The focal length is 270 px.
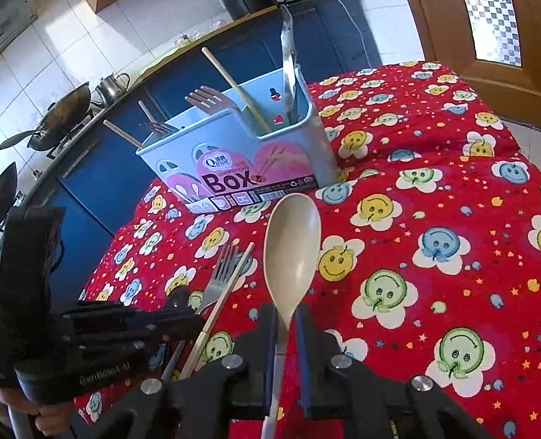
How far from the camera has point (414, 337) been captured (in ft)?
0.387

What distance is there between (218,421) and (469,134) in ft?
0.984

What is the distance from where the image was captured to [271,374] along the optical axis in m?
0.072

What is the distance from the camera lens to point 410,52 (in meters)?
1.117

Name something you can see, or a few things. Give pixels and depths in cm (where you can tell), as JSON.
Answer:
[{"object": "table run blue counters", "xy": [109, 160], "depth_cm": 69.0}, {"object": "wooden door", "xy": [494, 9]}]

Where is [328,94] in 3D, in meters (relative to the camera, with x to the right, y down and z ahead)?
(0.094, -0.211, 0.401)

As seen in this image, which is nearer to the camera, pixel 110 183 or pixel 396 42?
pixel 110 183

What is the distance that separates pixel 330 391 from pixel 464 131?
27.3cm

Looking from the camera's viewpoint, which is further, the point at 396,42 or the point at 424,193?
the point at 396,42

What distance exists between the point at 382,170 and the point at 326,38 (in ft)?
3.726

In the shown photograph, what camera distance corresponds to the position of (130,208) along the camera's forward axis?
775 millimetres

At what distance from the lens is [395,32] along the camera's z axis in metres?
1.076

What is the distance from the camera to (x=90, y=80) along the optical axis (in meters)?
0.905

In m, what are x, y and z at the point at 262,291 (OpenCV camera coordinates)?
(-0.006, 0.054, 0.193)

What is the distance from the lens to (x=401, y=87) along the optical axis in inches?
12.81

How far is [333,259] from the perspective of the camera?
0.182m

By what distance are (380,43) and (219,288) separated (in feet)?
5.349

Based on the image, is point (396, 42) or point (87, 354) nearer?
point (87, 354)
